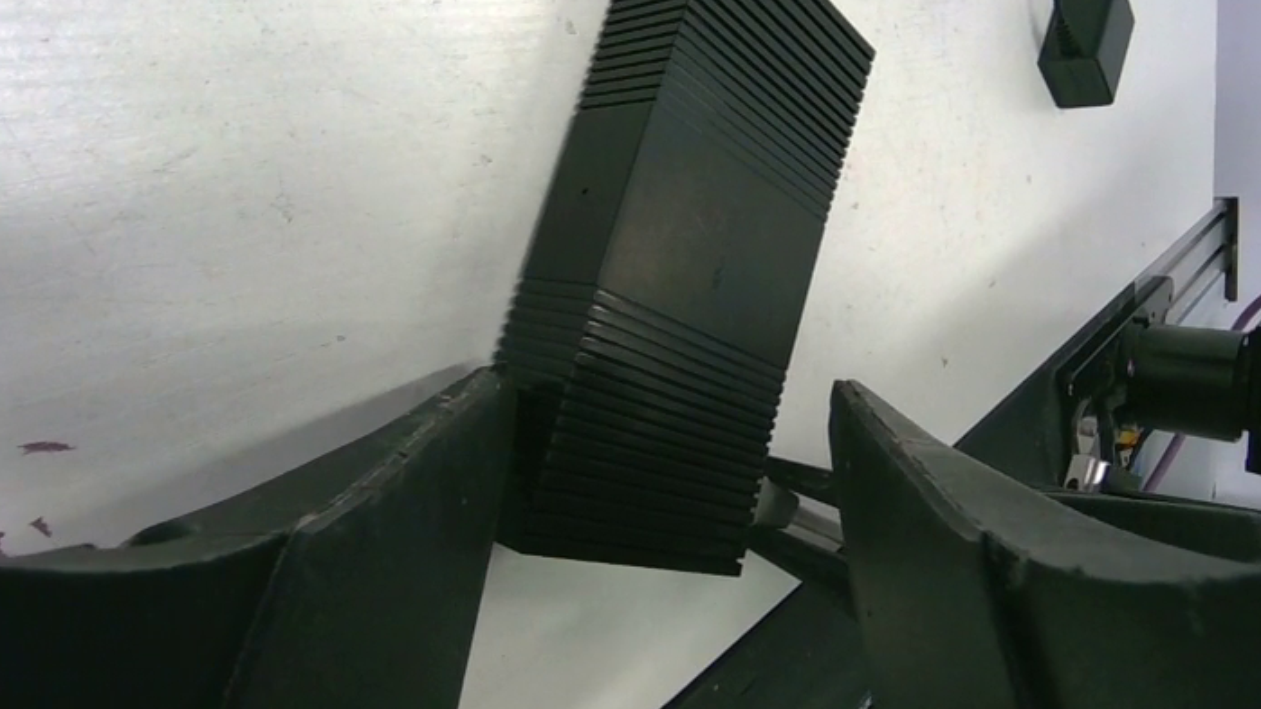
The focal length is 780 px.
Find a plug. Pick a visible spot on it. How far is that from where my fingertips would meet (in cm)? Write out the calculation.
Where the fingertips would meet: pixel (670, 390), depth ≈ 14.9 cm
Plug: pixel (1086, 40), depth ≈ 34.0 cm
Ahead = object depth - fingertip depth = 34.0 - 14.9 = 19.1 cm
Right of the fingertips ≈ 17.6 cm
Down from the fingertips ≈ -13.1 cm
Total distance = √(ahead² + right² + down²) = √(19.1² + 17.6² + (-13.1)²) = 29.1 cm
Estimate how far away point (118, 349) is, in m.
0.115
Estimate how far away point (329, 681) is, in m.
0.078
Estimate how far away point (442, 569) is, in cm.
11.0
